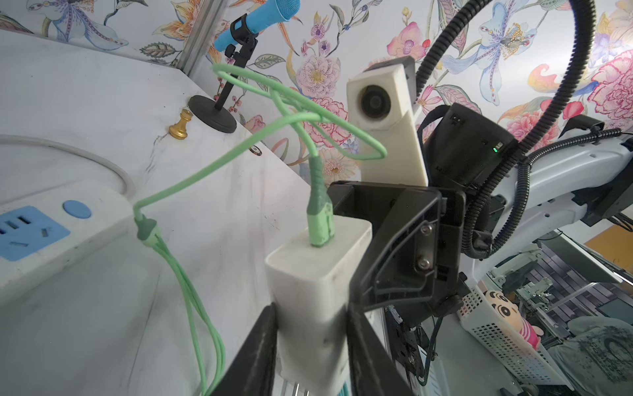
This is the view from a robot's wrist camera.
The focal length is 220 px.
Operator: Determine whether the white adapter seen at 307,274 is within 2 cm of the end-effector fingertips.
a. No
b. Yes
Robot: a.
